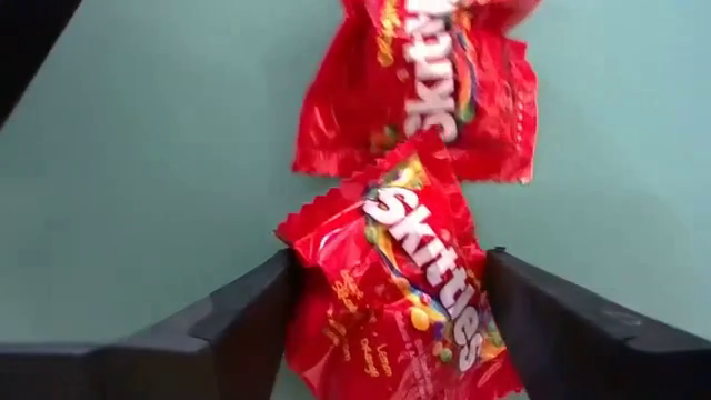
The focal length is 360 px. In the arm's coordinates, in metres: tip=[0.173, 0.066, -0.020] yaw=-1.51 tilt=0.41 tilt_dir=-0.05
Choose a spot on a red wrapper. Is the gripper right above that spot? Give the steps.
Red wrapper: pixel (393, 339)
Going straight down, the gripper lands at: (391, 266)
Error right in the image ≈ -0.002 m
Error up in the image ≈ -0.015 m
Image right, in the arm's axes = (cos(yaw), sin(yaw)) = (cos(-1.51), sin(-1.51)) = (0.061, -0.998)
Image up, in the arm's axes = (-sin(yaw), cos(yaw)) = (0.998, 0.061)
Move = error right · image right + error up · image up = -0.002 · (0.061, -0.998) + (-0.015) · (0.998, 0.061) = (-0.015, 0.001) m
Goal = tip + move = (0.173, 0.066) + (-0.015, 0.001) = (0.158, 0.067) m
Length of the move = √((-0.015)² + 0.001²) = 0.015 m
Lined up (within 0.02 m)? 0.015 < 0.02, so yes
